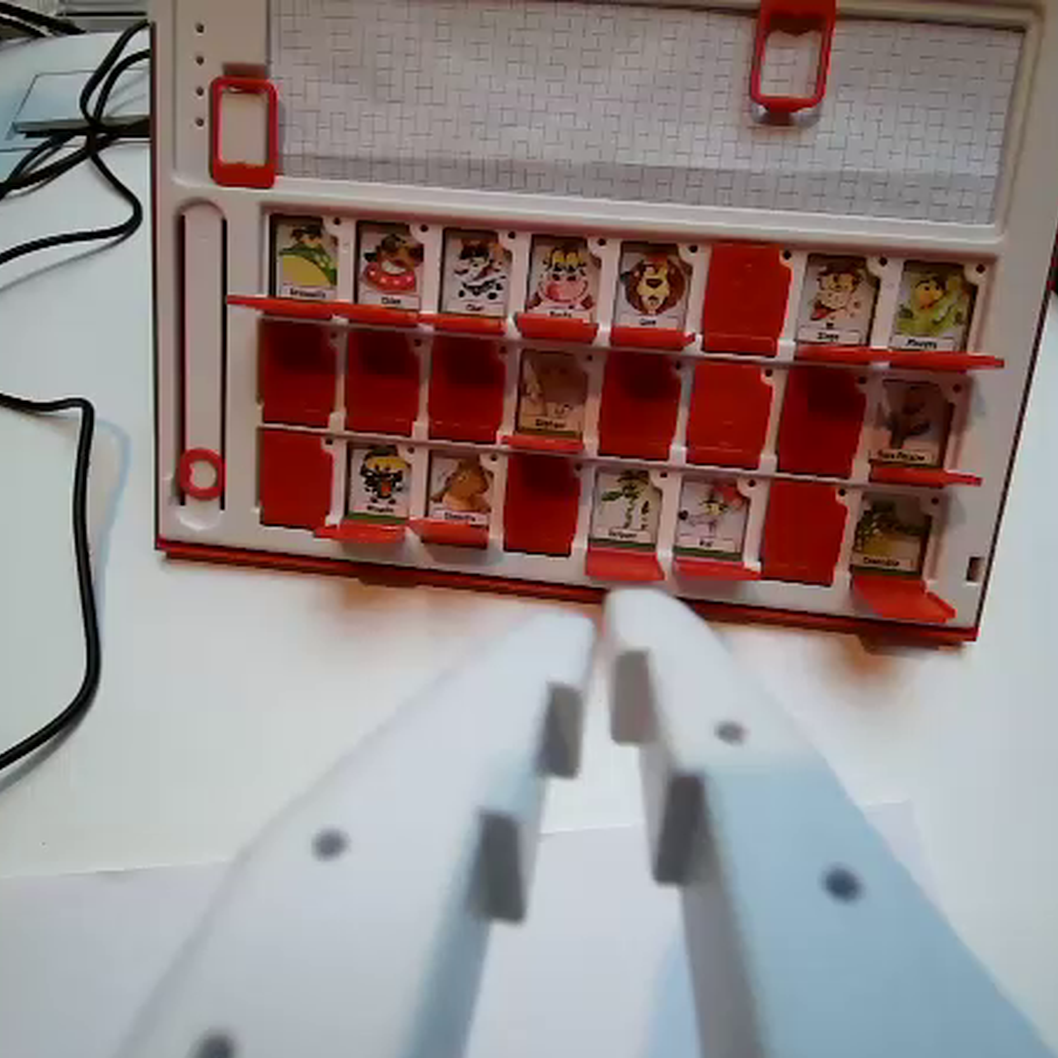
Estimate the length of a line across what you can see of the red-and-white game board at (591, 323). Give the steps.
Real size ≈ 30.7 cm
Endpoints: (155, 323), (1042, 323)
Apparent size = 1042 − 155 = 887 px
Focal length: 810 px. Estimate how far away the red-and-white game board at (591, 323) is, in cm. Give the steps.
Depth = focal length × real size ÷ apparent size = 810 × 30.7 ÷ 887 = 28.0 cm
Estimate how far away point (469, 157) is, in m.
0.278
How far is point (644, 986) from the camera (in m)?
0.236
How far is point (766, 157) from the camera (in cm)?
26.7
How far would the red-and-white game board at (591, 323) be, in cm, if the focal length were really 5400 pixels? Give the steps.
Depth = focal length × real size ÷ apparent size = 5400 × 30.7 ÷ 887 = 186.9 cm
